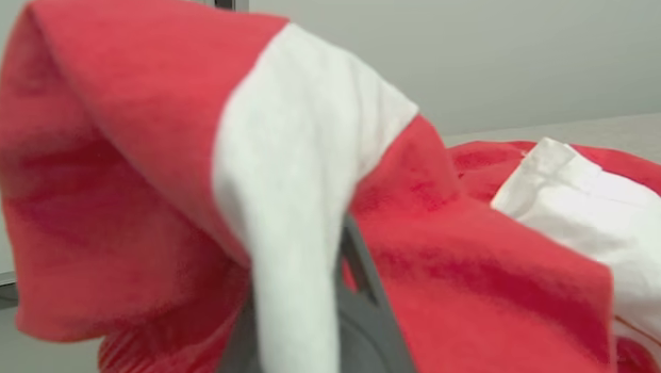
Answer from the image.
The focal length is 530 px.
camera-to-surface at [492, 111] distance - 94.5 cm
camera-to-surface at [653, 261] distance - 20.8 cm
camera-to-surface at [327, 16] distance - 73.8 cm
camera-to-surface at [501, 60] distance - 89.2 cm
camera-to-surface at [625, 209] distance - 23.5 cm
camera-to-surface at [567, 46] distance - 93.5 cm
